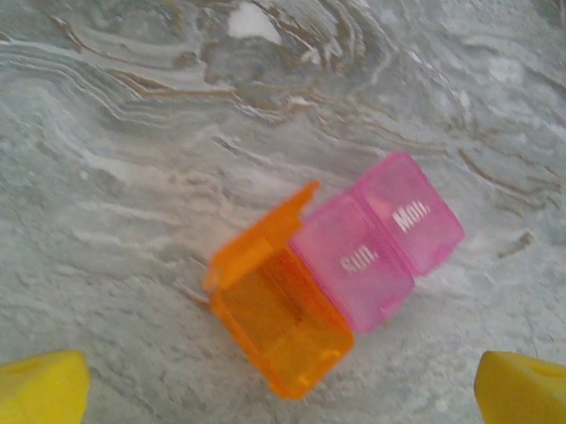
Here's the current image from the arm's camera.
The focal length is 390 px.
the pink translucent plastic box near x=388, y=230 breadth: 3.8 cm.
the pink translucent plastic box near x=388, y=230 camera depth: 12.8 cm.
